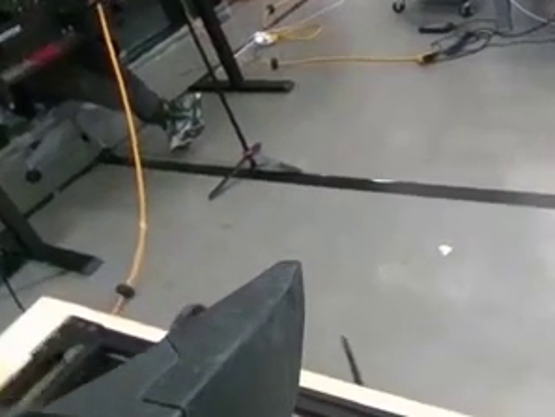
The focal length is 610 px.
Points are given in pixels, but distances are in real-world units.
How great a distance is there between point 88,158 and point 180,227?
1040 millimetres

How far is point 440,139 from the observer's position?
2.410 m

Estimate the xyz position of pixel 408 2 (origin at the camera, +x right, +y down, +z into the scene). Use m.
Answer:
(0.839, -1.324, 3.763)

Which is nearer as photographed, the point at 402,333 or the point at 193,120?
the point at 402,333

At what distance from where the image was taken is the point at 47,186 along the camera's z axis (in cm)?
325.0

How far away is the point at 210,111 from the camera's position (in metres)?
3.398

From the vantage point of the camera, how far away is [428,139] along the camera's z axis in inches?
96.02

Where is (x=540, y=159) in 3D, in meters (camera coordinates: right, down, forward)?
(0.959, -0.176, 2.075)

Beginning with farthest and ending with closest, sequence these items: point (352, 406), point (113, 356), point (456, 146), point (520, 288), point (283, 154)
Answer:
point (283, 154)
point (456, 146)
point (520, 288)
point (113, 356)
point (352, 406)

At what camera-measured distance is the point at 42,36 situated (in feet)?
7.318

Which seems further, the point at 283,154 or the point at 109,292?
the point at 283,154

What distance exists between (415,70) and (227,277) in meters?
1.505

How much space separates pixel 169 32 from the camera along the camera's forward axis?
4.532m

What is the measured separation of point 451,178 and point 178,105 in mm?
1492

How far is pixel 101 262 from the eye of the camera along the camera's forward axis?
2559 millimetres

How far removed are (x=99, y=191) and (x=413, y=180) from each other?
5.166 ft

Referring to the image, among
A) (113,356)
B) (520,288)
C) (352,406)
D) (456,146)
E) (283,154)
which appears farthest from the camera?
(283,154)

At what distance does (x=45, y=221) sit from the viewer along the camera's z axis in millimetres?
3022

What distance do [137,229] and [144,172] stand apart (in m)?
0.470

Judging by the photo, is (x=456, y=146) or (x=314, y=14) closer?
(x=456, y=146)

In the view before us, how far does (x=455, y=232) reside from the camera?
1936 mm

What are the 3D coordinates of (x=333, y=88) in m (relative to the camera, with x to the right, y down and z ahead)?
(0.297, -0.621, 3.124)

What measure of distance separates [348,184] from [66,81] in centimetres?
134.9
